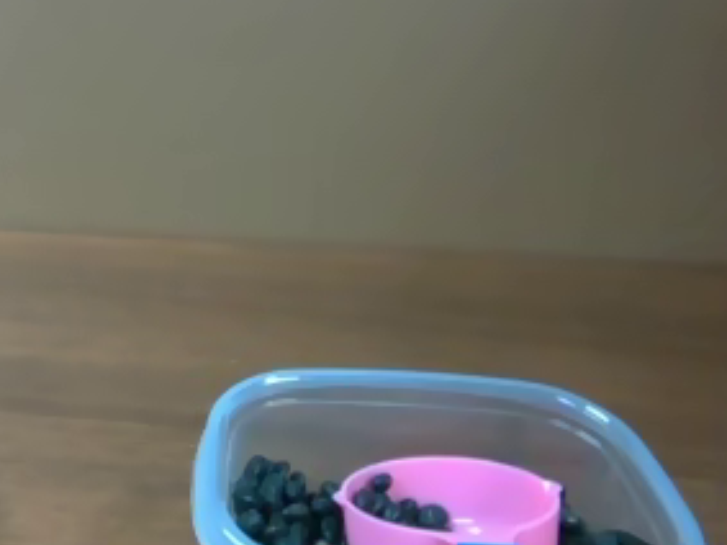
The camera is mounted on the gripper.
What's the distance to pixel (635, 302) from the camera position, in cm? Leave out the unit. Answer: 61.1
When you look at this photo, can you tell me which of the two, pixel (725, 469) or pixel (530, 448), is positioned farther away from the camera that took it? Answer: pixel (725, 469)
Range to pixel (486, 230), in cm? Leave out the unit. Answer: 65.6
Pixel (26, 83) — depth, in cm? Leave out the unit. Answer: 56.0
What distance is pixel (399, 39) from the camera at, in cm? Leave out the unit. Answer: 58.5
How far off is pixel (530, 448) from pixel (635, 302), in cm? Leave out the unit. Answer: 28.7
